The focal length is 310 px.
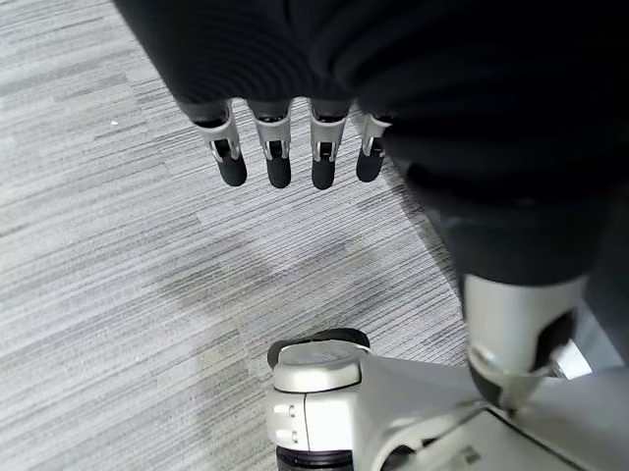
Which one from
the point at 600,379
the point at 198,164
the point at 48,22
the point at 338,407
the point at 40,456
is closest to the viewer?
the point at 600,379

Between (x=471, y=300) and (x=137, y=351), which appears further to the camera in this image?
(x=137, y=351)

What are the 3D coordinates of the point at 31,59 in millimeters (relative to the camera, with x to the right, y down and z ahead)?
(-693, -465, 718)

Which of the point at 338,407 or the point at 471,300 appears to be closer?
the point at 471,300

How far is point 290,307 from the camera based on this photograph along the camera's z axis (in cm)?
60.5

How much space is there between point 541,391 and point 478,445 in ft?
0.136

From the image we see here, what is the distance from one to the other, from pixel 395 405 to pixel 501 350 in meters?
0.093

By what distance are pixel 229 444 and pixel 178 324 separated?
230 mm

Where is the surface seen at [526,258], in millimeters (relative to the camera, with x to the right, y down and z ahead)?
(48, 1, 71)

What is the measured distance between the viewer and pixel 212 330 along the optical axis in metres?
0.577

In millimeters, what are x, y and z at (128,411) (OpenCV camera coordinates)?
(-328, 272, 521)

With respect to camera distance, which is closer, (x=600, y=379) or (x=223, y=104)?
(x=223, y=104)

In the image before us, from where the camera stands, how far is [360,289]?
2.069ft

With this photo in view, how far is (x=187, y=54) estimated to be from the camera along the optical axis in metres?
0.066

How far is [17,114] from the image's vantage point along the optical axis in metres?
0.670

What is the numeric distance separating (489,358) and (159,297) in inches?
23.88

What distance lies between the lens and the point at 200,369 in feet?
1.818

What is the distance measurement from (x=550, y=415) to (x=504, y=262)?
0.309 ft

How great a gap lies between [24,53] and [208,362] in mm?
871

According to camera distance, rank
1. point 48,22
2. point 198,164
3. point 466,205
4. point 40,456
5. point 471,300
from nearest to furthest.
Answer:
1. point 466,205
2. point 471,300
3. point 40,456
4. point 198,164
5. point 48,22

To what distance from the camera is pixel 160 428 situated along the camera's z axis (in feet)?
1.705

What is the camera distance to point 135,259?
600mm

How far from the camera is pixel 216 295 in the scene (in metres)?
0.596
